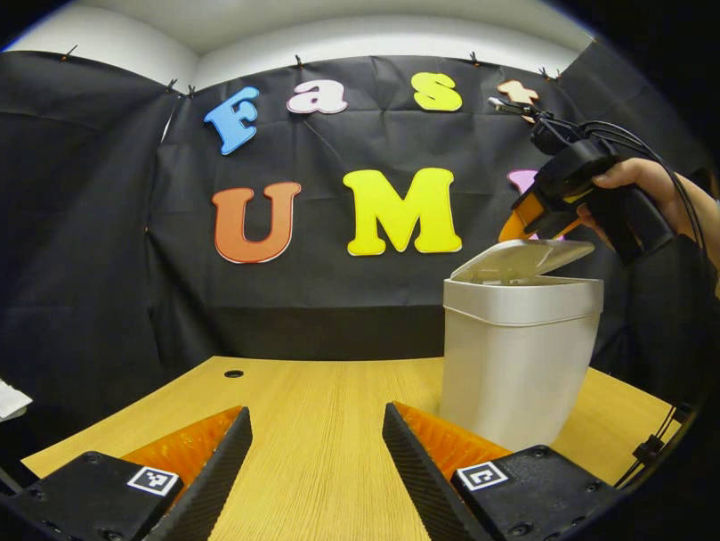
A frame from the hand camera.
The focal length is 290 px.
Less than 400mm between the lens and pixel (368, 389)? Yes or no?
no
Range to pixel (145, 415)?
13in
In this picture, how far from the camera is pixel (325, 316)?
29in
